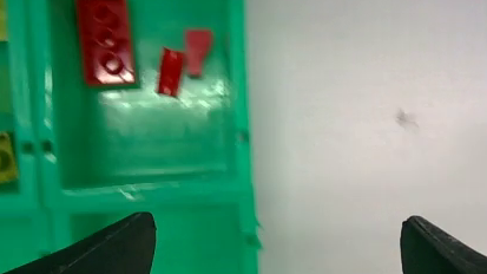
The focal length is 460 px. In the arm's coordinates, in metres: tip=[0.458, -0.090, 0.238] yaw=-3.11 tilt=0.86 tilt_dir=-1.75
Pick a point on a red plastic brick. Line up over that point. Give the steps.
Red plastic brick: pixel (100, 7)
Going straight down, the gripper lands at: (232, 189)
Error right in the picture ≈ -0.082 m
Error up in the picture ≈ 0.119 m
Picture right, in the arm's axes = (cos(yaw), sin(yaw)) = (cos(-3.11), sin(-3.11)) = (-1.000, -0.032)
Picture up, in the arm's axes = (-sin(yaw), cos(yaw)) = (0.032, -1.000)
Move = error right × picture right + error up × picture up = -0.082 × (-1.000, -0.032) + 0.119 × (0.032, -1.000) = (0.086, -0.116) m
New position = tip + move = (0.458, -0.090) + (0.086, -0.116) = (0.544, -0.206) m
Length of the move = √(0.086² + (-0.116)²) = 0.144 m
Lined up already (within 0.02 m)? 0.144 ≥ 0.02, so no
